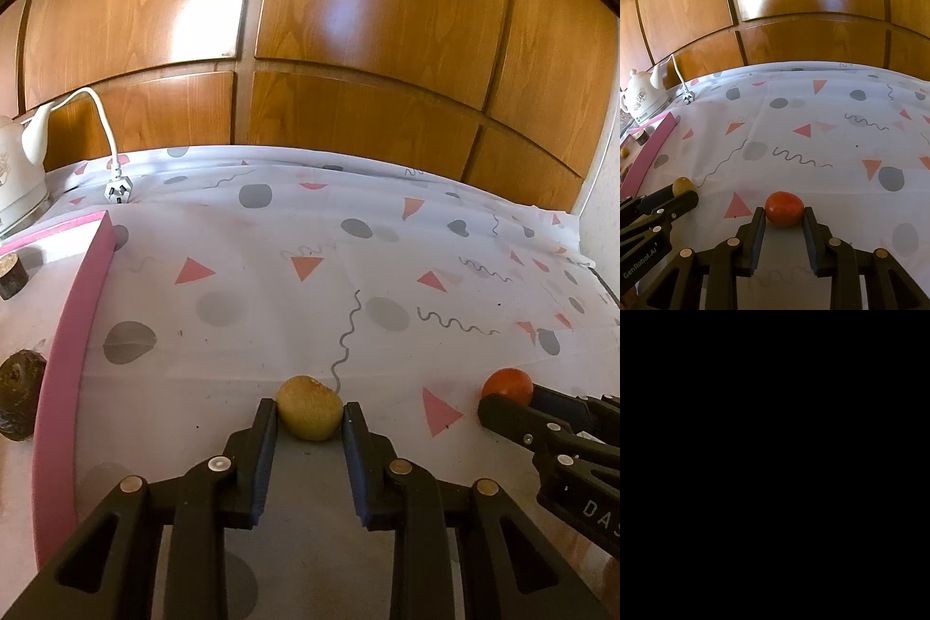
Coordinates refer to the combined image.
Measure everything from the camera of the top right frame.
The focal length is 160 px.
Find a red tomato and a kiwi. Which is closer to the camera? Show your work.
Red tomato: at (784, 208), depth ≈ 10.9 cm
Kiwi: at (683, 185), depth ≈ 13.9 cm
Compare the depths: 10.9 < 13.9
Answer: red tomato
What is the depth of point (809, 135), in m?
0.190
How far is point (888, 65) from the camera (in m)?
0.289
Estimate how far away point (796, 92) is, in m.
0.254
